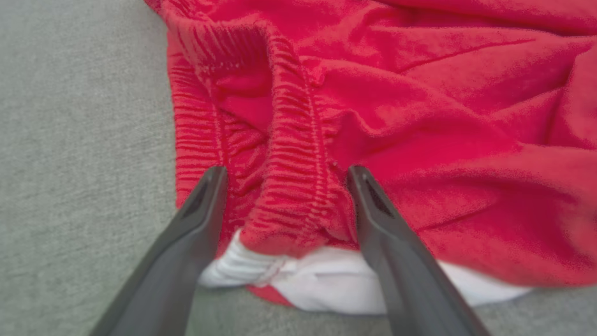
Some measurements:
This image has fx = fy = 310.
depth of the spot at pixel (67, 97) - 15 cm
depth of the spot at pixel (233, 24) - 11 cm
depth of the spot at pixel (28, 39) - 18 cm
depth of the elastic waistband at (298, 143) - 10 cm
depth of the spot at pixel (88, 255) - 11 cm
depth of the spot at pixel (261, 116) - 12 cm
